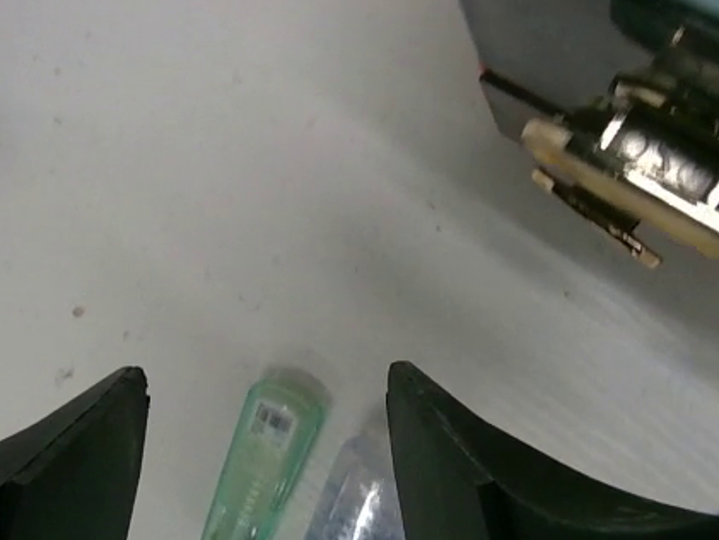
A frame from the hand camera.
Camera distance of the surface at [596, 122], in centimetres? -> 10.6 centimetres.
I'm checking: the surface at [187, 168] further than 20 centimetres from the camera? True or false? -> True.
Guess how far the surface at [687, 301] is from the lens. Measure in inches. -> 8.2 inches.
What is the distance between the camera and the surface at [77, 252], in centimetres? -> 26.3 centimetres.
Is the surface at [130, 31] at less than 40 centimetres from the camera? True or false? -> True.
